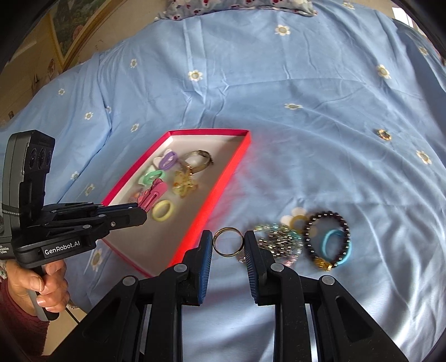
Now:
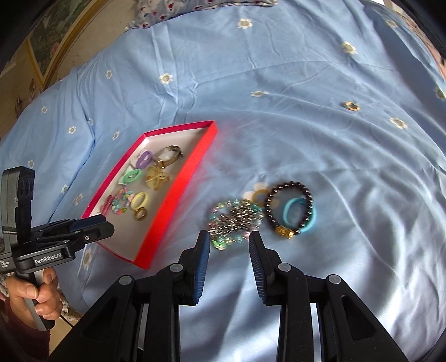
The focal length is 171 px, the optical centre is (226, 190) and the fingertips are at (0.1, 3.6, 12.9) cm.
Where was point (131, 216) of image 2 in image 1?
[153, 226]
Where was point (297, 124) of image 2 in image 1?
[335, 148]
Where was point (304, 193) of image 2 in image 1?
[342, 226]
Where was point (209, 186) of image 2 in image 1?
[244, 204]
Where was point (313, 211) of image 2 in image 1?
[349, 245]
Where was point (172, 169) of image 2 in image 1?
[201, 177]
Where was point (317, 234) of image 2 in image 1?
[350, 268]
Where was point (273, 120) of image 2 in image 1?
[311, 140]
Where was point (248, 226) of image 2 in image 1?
[287, 254]
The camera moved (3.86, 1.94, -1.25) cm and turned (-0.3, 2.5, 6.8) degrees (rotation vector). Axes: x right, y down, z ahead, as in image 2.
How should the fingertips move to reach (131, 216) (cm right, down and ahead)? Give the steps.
Match in image 1: (153, 226)
Lens distortion: too large to triangulate
Depth ≈ 24.4 cm
Right of the camera ≈ -15.2 cm
Down from the camera ≈ 4.1 cm
From the fingertips = (right, down, depth) − fingertips = (-15.2, 4.1, 24.4) − (0.1, 3.6, 12.9) = (-15.3, 0.5, 11.5) cm
Would closing now pinch that exact spot? no
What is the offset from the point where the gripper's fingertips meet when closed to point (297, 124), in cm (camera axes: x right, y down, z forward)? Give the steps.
Match in image 1: (335, 148)
Lens distortion: too large to triangulate
Depth ≈ 24.3 cm
Right of the camera ≈ 11.4 cm
Down from the camera ≈ -10.6 cm
From the fingertips = (right, down, depth) − fingertips = (11.4, -10.6, 24.3) − (0.1, 3.6, 12.9) = (11.3, -14.2, 11.4) cm
Would closing now pinch that exact spot? no
